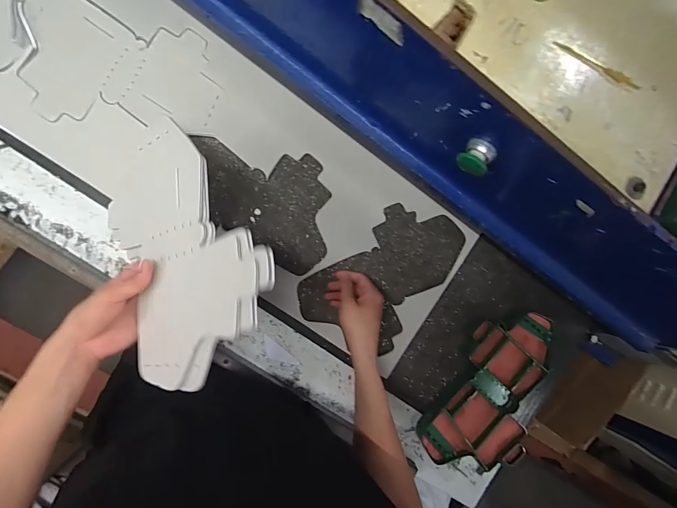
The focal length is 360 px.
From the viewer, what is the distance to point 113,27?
56.2 centimetres

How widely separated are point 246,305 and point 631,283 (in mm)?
555

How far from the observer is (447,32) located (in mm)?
352

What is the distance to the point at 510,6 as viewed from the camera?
34.9 cm

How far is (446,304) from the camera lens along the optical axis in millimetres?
642

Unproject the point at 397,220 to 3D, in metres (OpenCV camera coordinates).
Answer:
(0.107, -0.059, 0.631)

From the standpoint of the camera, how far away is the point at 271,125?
23.63 inches

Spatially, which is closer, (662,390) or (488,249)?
(488,249)

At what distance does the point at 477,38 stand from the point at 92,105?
0.553 metres

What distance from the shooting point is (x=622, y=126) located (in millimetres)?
359

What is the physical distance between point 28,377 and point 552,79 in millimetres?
608

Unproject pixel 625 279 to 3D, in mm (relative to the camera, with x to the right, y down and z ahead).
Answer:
(431, 39, 522)

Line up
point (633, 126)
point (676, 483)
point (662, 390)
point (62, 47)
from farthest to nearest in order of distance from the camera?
1. point (676, 483)
2. point (662, 390)
3. point (62, 47)
4. point (633, 126)

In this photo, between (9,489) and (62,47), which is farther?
(62,47)

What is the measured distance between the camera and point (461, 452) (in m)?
0.629

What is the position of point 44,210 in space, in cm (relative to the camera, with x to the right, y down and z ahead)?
(-46.6, -6.8, 57.8)

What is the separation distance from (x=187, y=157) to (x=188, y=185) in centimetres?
3.5

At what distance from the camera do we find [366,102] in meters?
0.492

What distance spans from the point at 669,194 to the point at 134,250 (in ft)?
1.991

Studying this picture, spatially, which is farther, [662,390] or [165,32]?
[662,390]

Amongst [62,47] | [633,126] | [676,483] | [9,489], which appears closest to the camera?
[9,489]

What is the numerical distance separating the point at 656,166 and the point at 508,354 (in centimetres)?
38.2

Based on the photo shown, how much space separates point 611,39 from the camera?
1.188 feet
